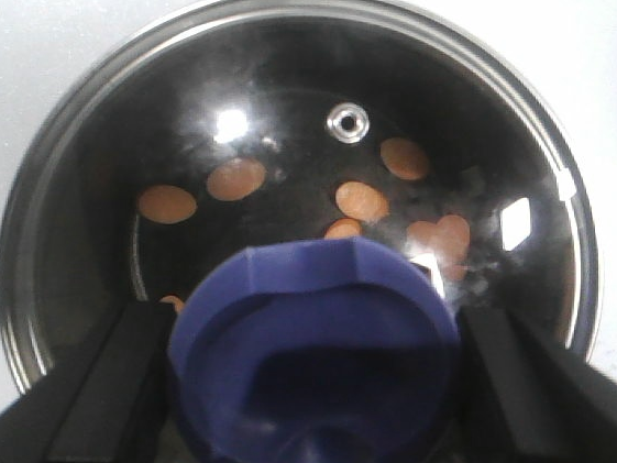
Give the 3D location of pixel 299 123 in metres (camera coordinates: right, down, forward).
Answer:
(-0.004, -0.046, 0.228)

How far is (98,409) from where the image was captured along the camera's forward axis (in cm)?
8.0

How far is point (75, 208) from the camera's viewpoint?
0.559 ft

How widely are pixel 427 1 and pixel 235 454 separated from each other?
0.204 m

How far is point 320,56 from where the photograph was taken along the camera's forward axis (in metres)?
0.167

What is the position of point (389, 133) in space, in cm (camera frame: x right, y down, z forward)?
(3.5, -4.2, 22.8)

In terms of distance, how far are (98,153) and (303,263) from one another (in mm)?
104

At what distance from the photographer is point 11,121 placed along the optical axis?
231 millimetres

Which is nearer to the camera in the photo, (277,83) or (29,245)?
(29,245)

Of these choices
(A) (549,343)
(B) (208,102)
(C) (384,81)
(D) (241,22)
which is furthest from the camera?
(B) (208,102)

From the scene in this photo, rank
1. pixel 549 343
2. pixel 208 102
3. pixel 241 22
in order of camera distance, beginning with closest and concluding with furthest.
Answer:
pixel 549 343
pixel 241 22
pixel 208 102

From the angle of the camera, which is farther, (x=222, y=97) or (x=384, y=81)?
(x=222, y=97)

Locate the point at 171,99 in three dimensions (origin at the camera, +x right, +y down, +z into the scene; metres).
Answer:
(-0.045, -0.043, 0.178)

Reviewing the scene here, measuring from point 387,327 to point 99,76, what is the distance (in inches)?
4.27

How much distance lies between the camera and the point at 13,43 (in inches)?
8.90

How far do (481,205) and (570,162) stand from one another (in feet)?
0.161

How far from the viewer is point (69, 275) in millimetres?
176

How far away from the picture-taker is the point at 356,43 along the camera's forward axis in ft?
0.518

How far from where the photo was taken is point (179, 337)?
9.6 cm

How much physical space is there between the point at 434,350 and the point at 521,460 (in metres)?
0.025

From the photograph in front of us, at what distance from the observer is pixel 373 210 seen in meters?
0.234

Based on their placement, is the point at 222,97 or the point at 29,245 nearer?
the point at 29,245

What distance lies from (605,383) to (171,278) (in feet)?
0.615
